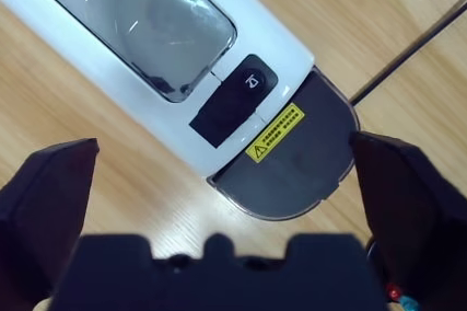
How long is the black button @ <241, 93> from one end to the other?
A. 68 mm
B. 47 mm
B. 47 mm
Is the black button @ <241, 93>'s width under 9.2 mm?
A. No
B. Yes
A. No
What is the depth value of the black button @ <241, 93>?
A. 677 mm
B. 160 mm
C. 329 mm
B. 160 mm
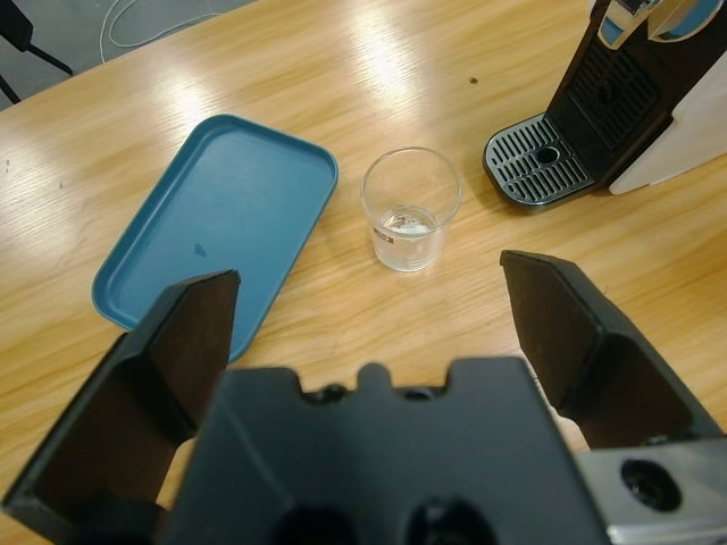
Is the grate @ <536, 169>'s width under 34 mm?
A. No
B. Yes
A. No
What is the depth value of the grate @ <536, 169>?
A. 798 mm
B. 488 mm
C. 299 mm
D. 1304 mm
C. 299 mm
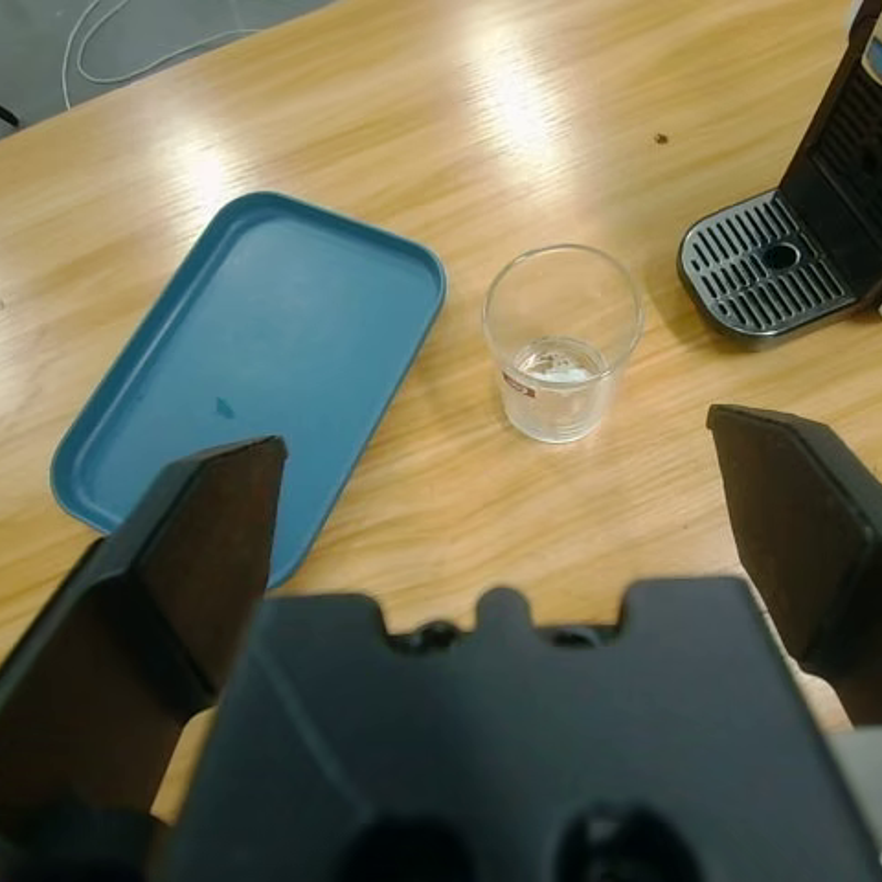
What is the depth value of the grate @ <754, 267>?
A. 199 mm
B. 305 mm
B. 305 mm
